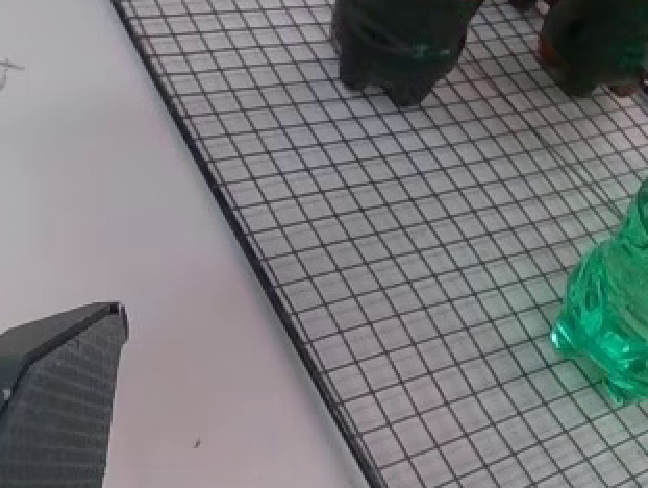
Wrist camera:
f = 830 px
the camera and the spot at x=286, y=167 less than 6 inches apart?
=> No
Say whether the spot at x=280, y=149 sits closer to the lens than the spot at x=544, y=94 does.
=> Yes
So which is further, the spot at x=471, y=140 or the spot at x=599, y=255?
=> The spot at x=471, y=140
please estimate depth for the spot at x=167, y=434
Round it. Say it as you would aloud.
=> Ten inches
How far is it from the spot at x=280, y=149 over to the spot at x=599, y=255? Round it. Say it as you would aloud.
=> Five inches
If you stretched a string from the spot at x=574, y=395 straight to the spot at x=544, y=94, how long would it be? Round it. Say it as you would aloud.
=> Seven inches
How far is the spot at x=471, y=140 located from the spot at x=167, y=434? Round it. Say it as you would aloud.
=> Eight inches
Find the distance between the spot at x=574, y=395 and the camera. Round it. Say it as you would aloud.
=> Twelve inches
